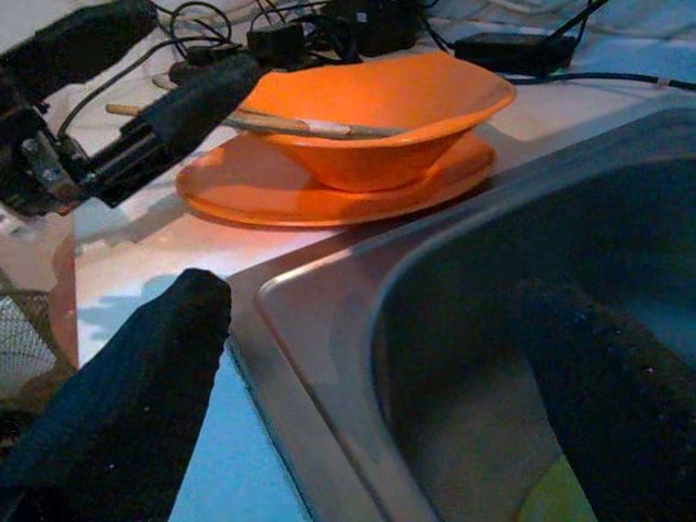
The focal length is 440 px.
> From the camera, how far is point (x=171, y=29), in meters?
0.705 metres
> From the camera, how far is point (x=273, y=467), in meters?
0.158 metres
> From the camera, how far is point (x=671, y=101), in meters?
0.388 metres
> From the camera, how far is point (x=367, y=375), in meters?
0.192 metres
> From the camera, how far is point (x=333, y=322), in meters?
0.214 metres
